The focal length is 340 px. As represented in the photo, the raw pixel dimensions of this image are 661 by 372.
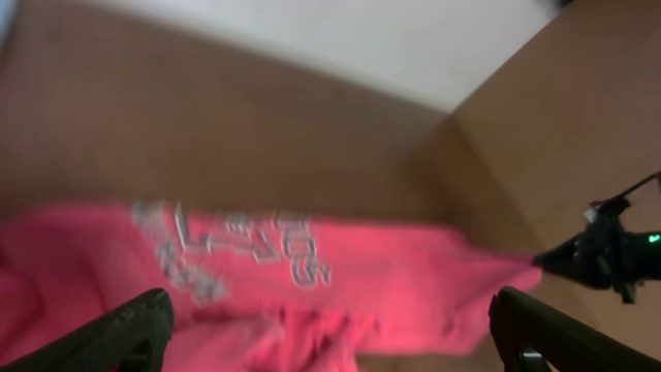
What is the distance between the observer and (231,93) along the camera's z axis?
1.542 feet

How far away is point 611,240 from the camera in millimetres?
402

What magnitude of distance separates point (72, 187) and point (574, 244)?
559 millimetres

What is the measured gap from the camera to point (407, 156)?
2.231 feet

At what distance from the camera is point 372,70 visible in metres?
0.781

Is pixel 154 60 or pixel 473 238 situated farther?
pixel 473 238

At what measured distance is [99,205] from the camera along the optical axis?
28.8 centimetres

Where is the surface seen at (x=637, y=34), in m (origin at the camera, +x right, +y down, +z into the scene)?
(0.685, -0.343, 0.748)

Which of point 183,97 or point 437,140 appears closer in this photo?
point 183,97

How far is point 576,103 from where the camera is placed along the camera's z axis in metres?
0.822

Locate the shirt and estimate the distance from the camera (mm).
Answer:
[362, 270], 413 mm

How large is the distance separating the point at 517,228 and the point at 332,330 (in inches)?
26.17

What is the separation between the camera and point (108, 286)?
0.247 m

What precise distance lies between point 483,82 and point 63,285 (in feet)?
3.503

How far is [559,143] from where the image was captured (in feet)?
2.767

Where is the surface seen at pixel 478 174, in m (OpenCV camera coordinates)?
(0.374, -0.033, 0.861)

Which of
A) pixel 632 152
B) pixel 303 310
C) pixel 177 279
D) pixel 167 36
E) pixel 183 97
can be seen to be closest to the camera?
pixel 177 279

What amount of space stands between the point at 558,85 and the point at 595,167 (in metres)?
0.232
